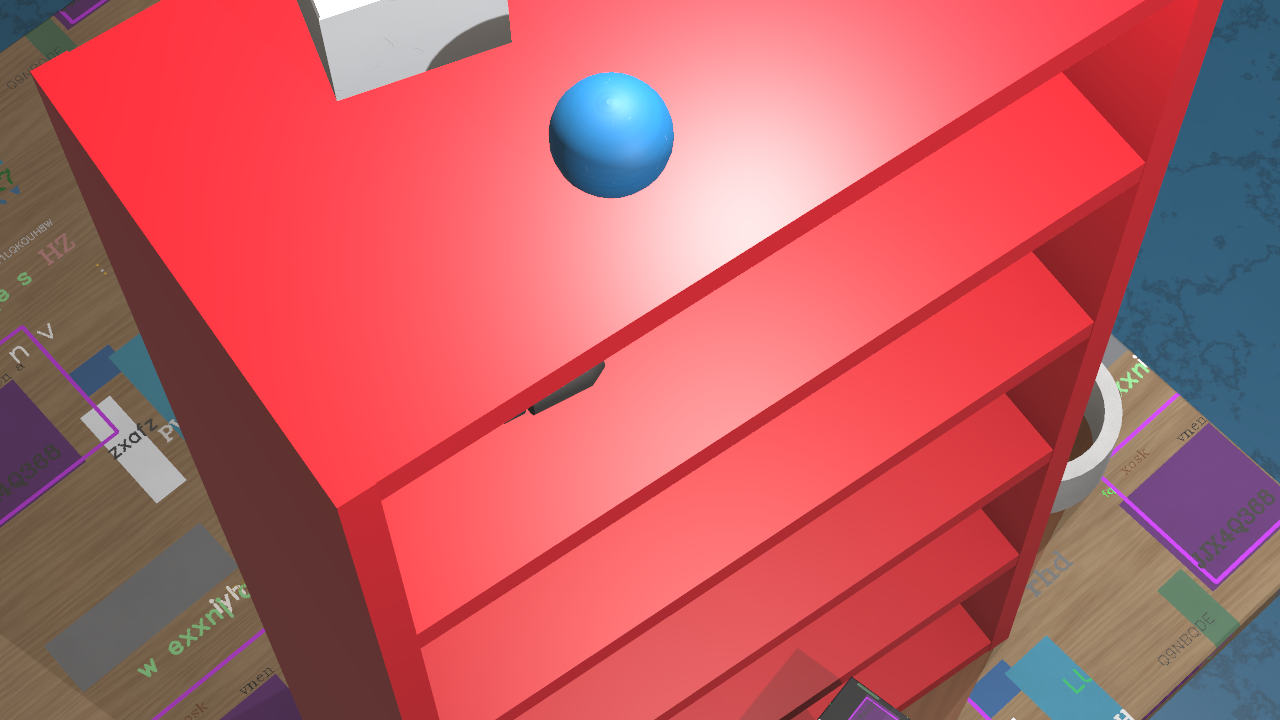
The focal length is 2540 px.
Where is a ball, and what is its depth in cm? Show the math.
Pixel: (611, 135)
Opposite edges: (566, 91), (655, 179)
Span in pixels = √((655 − 566)² + (179 − 91)²) = 125 px
True span ≈ 3.9 cm
Depth = focal length × true span / span in pixels = 2540 × 3.9 / 125 = 79.2 cm
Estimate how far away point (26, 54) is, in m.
1.663
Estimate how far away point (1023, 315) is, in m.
1.099
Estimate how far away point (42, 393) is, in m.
1.554
